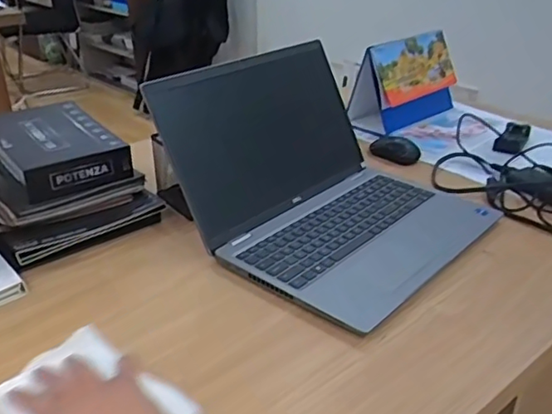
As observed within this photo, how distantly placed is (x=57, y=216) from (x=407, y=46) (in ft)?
2.315

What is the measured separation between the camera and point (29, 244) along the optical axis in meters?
0.709

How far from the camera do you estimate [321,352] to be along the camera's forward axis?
63.1 centimetres

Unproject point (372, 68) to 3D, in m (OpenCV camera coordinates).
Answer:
(0.174, -0.250, 1.066)

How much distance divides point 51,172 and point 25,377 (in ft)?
0.956

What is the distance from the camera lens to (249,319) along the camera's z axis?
2.206 ft

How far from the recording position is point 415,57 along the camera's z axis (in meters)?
1.120

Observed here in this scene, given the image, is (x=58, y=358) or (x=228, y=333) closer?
(x=58, y=358)

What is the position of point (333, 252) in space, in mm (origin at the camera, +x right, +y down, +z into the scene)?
(72, 58, 736)

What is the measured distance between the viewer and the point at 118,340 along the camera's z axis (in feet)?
2.303

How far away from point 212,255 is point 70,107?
0.359m

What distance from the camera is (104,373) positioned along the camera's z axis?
0.526m

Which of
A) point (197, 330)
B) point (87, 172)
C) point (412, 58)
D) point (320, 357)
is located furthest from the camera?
point (412, 58)

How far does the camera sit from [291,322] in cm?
64.8

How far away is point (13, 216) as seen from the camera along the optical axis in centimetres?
73.3

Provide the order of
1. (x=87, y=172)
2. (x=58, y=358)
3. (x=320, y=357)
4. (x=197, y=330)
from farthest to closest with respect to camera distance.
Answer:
(x=87, y=172)
(x=197, y=330)
(x=320, y=357)
(x=58, y=358)

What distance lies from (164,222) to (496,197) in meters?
0.495

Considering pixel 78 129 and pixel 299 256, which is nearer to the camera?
pixel 299 256

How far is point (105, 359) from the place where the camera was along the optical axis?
549 millimetres

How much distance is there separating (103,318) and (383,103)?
0.640m

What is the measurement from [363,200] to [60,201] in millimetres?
418

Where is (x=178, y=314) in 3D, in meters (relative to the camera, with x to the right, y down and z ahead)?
(-0.118, 0.129, 0.703)

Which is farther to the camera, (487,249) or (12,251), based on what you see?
(487,249)
